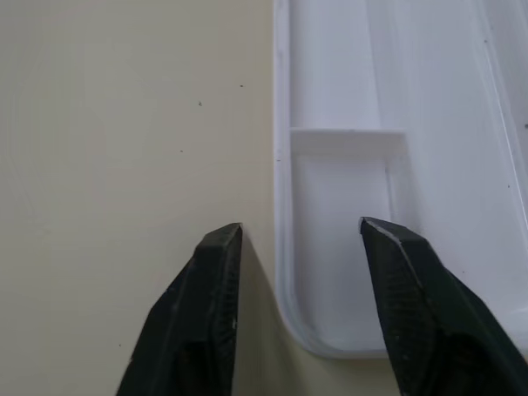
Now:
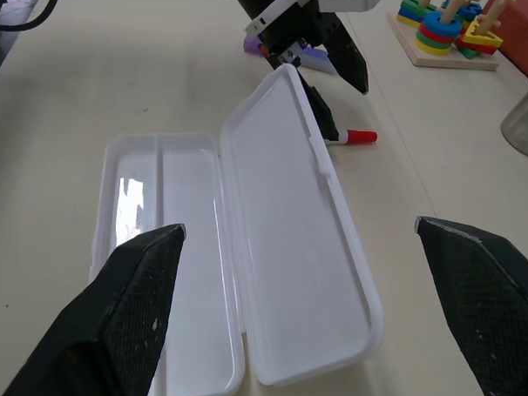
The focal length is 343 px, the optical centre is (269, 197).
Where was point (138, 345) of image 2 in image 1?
on the gripper
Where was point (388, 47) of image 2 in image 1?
out of view
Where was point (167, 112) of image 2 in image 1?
out of view
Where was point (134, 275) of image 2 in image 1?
on the gripper
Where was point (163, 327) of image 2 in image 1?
on the gripper
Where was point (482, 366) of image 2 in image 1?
on the gripper
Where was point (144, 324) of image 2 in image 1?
on the gripper
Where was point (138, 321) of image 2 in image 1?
on the gripper
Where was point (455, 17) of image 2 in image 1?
out of view
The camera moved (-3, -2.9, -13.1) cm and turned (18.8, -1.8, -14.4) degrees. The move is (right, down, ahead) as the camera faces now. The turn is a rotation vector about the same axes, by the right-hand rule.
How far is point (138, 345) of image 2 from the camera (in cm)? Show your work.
In image 1: it moves with the camera, so can't triangulate
Depth ~ 6.6 cm
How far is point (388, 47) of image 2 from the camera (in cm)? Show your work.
In image 1: out of view, so can't triangulate
Depth ~ 48.1 cm
